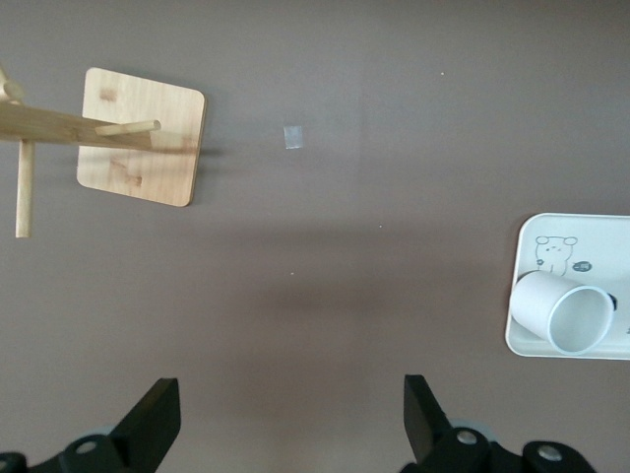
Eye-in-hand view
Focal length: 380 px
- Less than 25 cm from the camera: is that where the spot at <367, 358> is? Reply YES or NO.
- NO
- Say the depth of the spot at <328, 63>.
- 50.6 cm
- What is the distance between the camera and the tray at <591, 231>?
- 54.4 cm
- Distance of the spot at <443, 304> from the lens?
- 56.9 cm
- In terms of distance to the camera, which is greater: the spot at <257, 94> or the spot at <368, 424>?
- the spot at <368, 424>
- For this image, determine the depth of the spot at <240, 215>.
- 54.6 cm
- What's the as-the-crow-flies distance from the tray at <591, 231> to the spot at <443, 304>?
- 23.4 cm
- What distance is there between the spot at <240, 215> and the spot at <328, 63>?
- 23.9 cm
